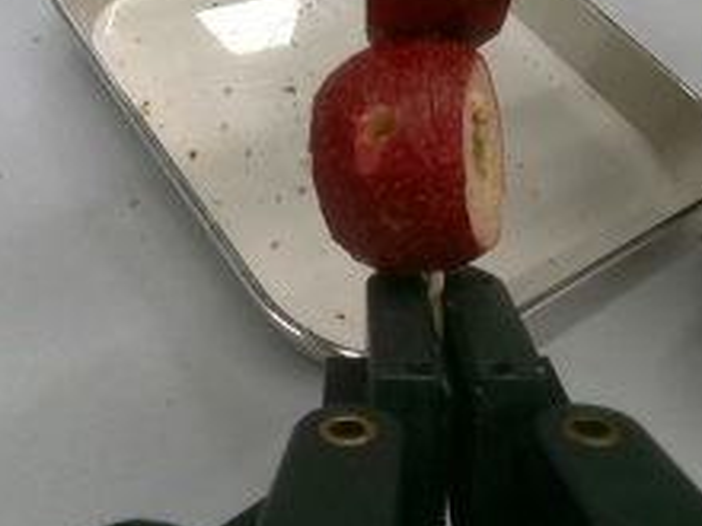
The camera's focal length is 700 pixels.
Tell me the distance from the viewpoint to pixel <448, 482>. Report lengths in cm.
About 8.1 centimetres
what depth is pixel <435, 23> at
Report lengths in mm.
About 88 millimetres
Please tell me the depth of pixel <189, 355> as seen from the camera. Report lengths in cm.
About 14.2 centimetres
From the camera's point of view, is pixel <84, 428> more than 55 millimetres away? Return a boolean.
True
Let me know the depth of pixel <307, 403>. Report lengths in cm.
About 14.1 centimetres
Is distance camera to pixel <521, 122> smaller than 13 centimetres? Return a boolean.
False
